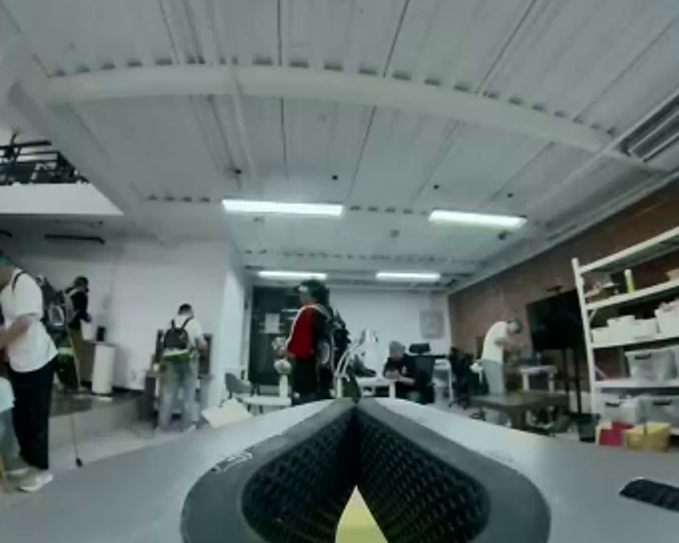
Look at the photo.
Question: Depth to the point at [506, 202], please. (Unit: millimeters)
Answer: Close to 3532mm.

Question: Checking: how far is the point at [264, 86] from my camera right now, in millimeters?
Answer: Close to 1791mm.

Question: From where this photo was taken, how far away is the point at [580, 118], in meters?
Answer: Maybe 2.029m.

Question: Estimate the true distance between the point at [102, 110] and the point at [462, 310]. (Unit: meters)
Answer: Roughly 6.926m.

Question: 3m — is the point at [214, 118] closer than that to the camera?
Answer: Yes.

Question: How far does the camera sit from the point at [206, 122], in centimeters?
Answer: The depth is 233.3cm.

